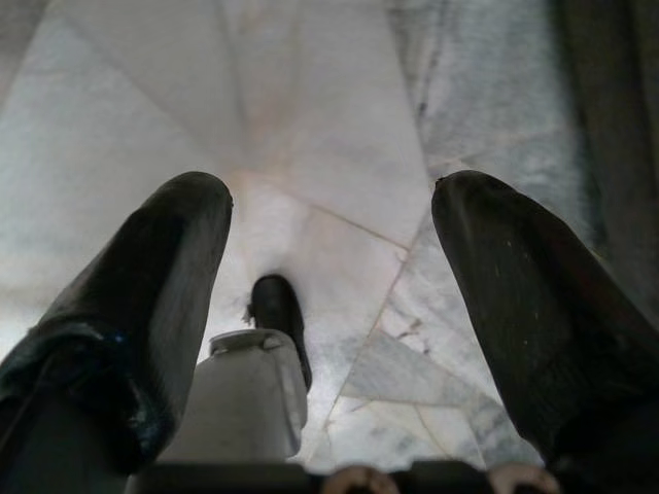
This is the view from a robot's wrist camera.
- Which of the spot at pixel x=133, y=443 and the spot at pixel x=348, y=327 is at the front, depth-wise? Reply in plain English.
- Closer: the spot at pixel x=133, y=443
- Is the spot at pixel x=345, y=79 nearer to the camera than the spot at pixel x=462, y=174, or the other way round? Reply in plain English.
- The spot at pixel x=462, y=174, by the look of it.
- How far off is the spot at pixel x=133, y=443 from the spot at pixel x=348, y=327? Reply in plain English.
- The distance is about 0.606 m.
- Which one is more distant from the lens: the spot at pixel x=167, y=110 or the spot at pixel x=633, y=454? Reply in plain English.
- The spot at pixel x=167, y=110 is deeper.
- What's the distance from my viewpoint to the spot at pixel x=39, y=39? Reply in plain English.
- 0.599 m.
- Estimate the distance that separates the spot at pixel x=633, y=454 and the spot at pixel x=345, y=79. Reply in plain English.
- About 0.628 m, straight-line.
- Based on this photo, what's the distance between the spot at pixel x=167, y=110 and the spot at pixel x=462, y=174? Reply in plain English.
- The distance is about 0.613 m.
